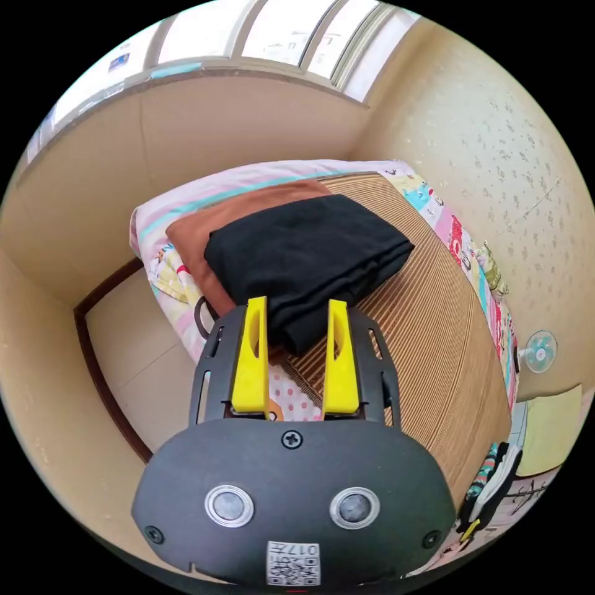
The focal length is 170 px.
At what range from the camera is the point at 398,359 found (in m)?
0.34

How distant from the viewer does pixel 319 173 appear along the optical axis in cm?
45.0

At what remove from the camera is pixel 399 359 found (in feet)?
1.14
